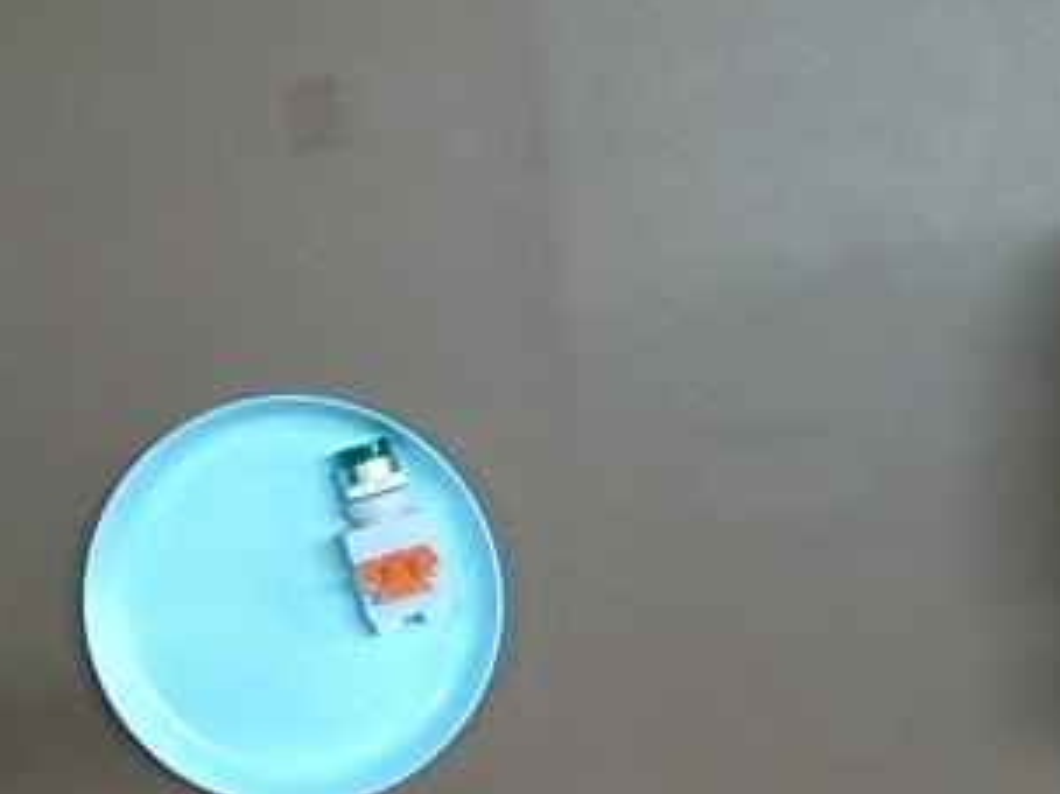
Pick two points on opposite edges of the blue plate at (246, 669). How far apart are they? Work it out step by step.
True size ≈ 18.4 cm
Edges: (85, 601), (502, 601)
Size in pixels = 502 - 85 = 417 px
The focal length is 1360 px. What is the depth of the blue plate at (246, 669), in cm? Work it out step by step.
Distance = focal length * true size / size in pixels = 1360 * 18.4 / 417 = 60.0 cm
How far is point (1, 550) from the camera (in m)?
0.609
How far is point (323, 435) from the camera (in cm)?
59.9
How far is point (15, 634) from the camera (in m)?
0.613
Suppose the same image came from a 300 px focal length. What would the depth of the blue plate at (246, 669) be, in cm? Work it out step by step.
Distance = focal length * true size / size in pixels = 300 * 18.4 / 417 = 13.2 cm
